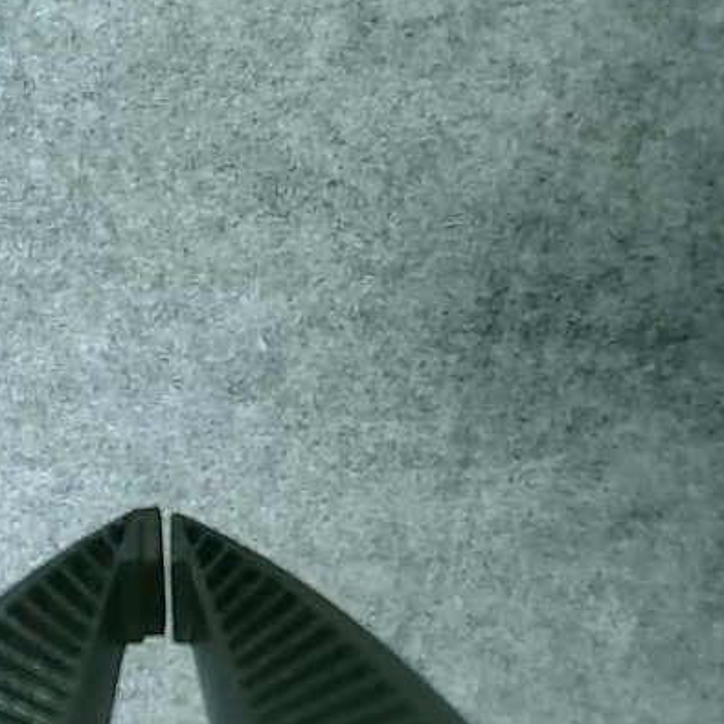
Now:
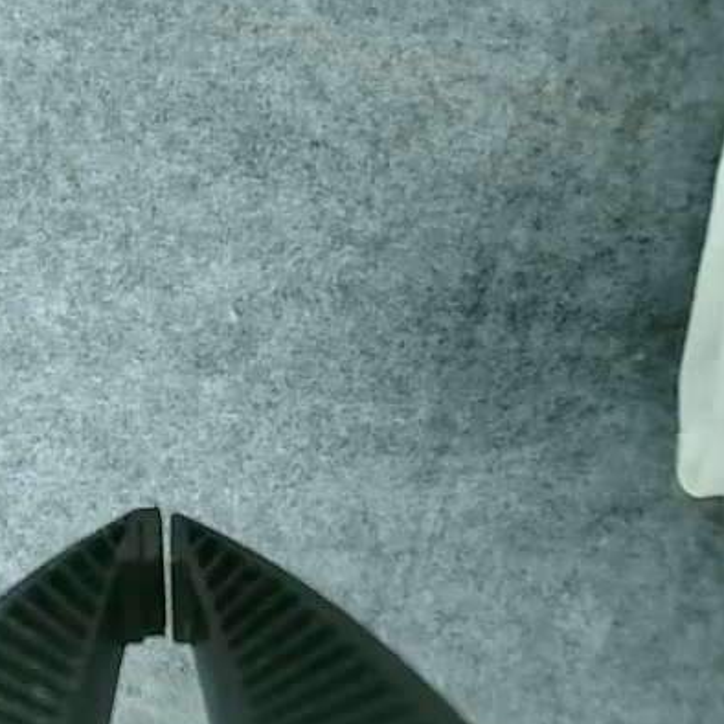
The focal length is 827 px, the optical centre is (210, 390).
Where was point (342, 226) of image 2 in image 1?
[361, 258]
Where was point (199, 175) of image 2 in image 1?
[226, 217]
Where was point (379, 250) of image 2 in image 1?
[397, 279]
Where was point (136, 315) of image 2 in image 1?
[172, 347]
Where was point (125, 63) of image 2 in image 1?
[155, 118]
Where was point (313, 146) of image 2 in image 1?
[331, 185]
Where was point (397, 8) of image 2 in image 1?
[404, 56]
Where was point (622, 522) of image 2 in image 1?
[641, 526]
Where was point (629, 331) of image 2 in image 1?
[639, 344]
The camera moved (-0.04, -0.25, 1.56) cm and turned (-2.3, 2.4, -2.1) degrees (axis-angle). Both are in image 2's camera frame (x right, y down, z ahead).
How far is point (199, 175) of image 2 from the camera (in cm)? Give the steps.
Match in image 1: (226, 217)
Lens distortion: small
Without the rotation = (226, 217) rotated by (2.3, -2.4, 2.1) degrees = (198, 182)
Shift in y = 182 - 175 = 7 px, too small to triangulate
Depth by eye ≈ 21.8 cm
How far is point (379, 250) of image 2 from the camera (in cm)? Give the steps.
Match in image 1: (397, 279)
Lens distortion: small
Without the rotation = (397, 279) rotated by (2.3, -2.4, 2.1) degrees = (366, 252)
Shift in x = 366 - 379 = -13 px
Pixels from centre = 366 - 210 = 156 px
Depth = (focal length × move right - pixels from centre × move ahead) / shift = (827 × (-0.04) - 156 × 1.56) / (-13) = (-33.08 - 243.36) / (-13) = -276.44 / (-13) = 21.3 cm
